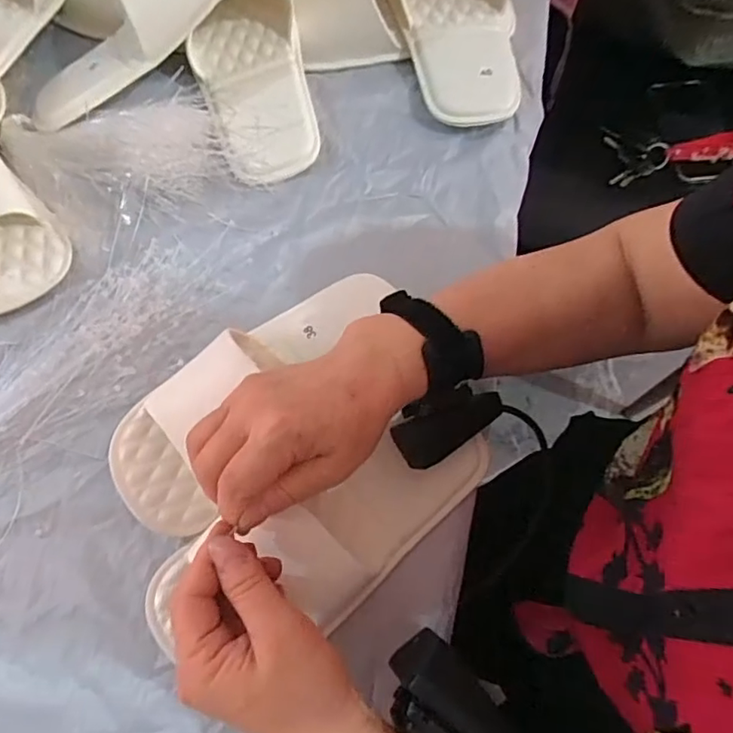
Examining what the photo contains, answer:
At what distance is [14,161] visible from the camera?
1.509 feet

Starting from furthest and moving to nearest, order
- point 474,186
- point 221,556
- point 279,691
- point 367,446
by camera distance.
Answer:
point 474,186 > point 367,446 > point 221,556 > point 279,691

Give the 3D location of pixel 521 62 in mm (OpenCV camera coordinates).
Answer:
(142, -281, 548)

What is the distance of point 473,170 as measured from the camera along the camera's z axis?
0.495m

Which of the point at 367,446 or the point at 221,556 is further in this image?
the point at 367,446

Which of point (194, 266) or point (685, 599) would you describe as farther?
point (194, 266)

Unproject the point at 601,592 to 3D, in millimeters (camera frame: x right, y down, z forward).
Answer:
(128, 124, 319)

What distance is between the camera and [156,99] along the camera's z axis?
1.521 ft

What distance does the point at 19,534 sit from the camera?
0.367 meters

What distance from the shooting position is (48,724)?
1.078 feet

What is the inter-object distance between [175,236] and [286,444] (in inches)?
9.99

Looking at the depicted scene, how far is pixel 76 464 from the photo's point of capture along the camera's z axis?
15.16 inches

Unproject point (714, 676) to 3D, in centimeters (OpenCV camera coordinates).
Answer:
(14.4, 12.9, 24.4)

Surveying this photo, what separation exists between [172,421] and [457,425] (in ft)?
0.594

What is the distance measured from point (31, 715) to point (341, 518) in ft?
0.729

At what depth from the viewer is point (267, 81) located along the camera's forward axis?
49.7cm

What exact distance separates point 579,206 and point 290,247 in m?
0.475

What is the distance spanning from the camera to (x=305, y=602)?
325 millimetres

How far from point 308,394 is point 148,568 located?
175 millimetres

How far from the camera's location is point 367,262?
460 mm

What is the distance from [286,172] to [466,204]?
6.02 inches

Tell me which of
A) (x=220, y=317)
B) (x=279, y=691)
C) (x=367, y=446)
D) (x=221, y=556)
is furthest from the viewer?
(x=220, y=317)
